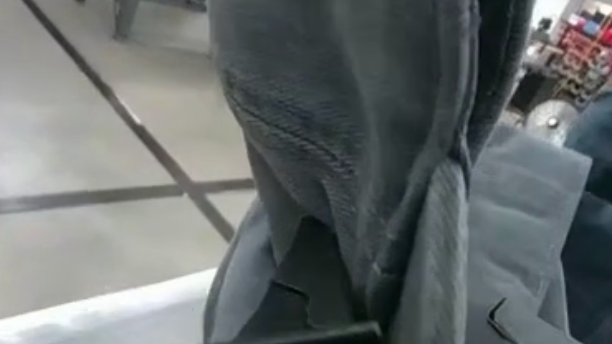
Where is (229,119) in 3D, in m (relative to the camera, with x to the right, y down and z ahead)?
(-0.377, -0.261, 2.723)

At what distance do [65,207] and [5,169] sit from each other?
237 millimetres

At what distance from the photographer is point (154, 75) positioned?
111.72 inches

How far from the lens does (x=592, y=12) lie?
4.22 m

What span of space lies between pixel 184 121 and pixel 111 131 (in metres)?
0.39

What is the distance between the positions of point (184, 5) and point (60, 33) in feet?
2.61

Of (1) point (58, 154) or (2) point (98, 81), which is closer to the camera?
(1) point (58, 154)

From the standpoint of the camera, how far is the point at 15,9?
2863mm

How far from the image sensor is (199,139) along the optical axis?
243.6 cm

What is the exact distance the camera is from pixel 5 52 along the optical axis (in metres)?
2.42

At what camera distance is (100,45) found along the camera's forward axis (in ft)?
9.41

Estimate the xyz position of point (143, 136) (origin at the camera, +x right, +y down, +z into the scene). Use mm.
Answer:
(-665, -147, 2274)

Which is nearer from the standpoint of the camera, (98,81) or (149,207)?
(149,207)

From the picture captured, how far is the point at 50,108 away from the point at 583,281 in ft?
7.32

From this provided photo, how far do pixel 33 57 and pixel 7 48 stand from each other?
0.11 metres

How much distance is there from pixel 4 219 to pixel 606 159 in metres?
1.65

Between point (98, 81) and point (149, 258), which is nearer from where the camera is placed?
point (149, 258)

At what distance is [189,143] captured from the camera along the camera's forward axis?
2373 millimetres

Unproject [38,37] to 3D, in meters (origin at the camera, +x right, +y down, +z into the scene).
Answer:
(-1.279, -0.651, 2.683)

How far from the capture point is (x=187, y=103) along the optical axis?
2.71 meters

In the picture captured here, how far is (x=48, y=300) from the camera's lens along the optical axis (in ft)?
4.61
